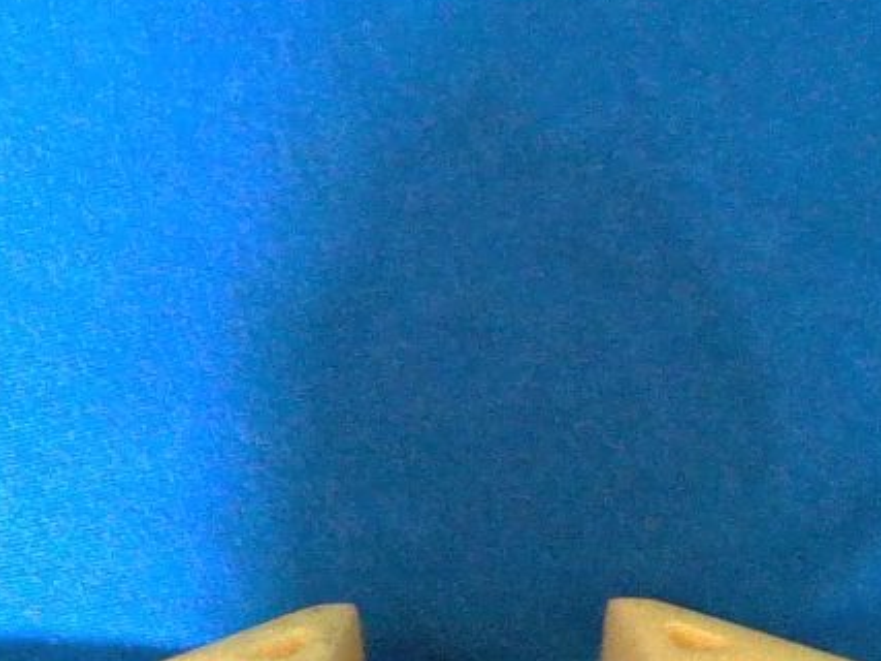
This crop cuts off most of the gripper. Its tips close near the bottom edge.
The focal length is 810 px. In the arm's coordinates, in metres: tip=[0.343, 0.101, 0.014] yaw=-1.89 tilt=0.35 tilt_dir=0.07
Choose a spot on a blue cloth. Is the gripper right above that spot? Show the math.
Blue cloth: at (473, 240)
Spot straight below the gripper: (489, 628)
Error right in the image: about -0.001 m
Error up in the image: about 0.046 m
Image right, in the arm's axes = (cos(yaw), sin(yaw)) = (cos(-1.89), sin(-1.89)) = (-0.314, -0.949)
Image up, in the arm's axes = (-sin(yaw), cos(yaw)) = (0.949, -0.314)
Move = error right * image right + error up * image up = -0.001 * (-0.314, -0.949) + 0.046 * (0.949, -0.314) = (0.044, -0.013) m
Target = tip + move = (0.343, 0.101) + (0.044, -0.013) = (0.387, 0.088) m
Length of the move = sqrt(0.044^2 + (-0.013)^2) = 0.046 m
Lined up (within 0.02 m)? 0.046 >= 0.02, so no
